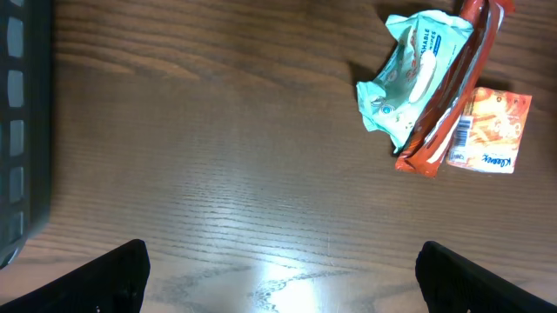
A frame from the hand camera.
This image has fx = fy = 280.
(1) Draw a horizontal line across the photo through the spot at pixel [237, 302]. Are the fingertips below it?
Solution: No.
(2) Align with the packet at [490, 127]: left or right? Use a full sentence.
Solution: From the hand's current position, the packet at [490, 127] is to the right.
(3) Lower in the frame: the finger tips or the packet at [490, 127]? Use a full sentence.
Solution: In the frame, the finger tips appear lower than the packet at [490, 127].
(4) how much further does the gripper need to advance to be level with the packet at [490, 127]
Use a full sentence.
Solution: In the pointing direction, the distance still to close between the jaws and the packet at [490, 127] is 166 millimeters.
